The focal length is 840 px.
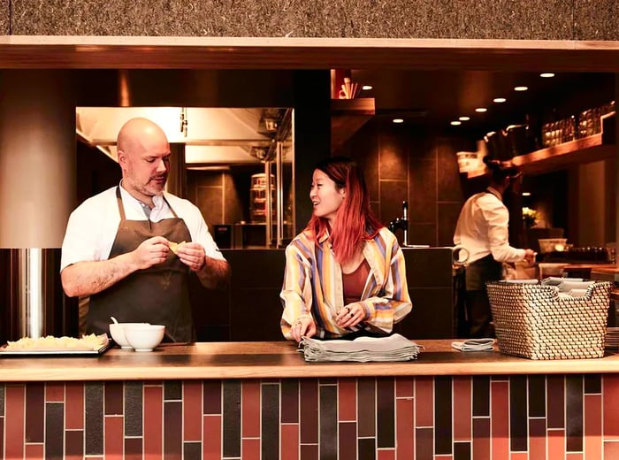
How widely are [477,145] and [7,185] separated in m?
7.28

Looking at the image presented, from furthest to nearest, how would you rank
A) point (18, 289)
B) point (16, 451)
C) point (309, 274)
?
point (18, 289)
point (309, 274)
point (16, 451)

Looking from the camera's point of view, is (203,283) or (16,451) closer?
(16,451)

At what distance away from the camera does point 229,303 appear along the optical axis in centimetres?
519

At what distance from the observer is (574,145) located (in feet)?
23.7

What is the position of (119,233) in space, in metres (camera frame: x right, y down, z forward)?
(-0.81, 0.01, 3.57)

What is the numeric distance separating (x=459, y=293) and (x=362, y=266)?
14.1 feet

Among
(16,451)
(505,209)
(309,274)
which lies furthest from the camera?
(505,209)

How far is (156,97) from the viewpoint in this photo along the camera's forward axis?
5281 mm

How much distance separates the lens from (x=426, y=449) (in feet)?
7.98

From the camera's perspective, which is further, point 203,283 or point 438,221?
point 438,221

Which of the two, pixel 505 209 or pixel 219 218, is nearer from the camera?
pixel 219 218

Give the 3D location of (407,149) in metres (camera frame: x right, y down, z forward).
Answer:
(1.22, -1.01, 10.52)

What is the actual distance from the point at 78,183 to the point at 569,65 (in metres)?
3.09

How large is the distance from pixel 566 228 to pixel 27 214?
7674 millimetres

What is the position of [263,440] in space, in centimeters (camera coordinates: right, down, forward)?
(-13, 60, 239)

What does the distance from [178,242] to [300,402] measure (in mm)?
1470

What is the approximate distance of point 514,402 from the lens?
2.44m

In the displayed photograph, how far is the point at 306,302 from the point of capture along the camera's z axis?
3021 millimetres

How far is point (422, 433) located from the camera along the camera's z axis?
2430 mm

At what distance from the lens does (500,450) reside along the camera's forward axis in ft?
8.05

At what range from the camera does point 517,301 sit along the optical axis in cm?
244

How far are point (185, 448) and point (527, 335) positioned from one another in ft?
3.40
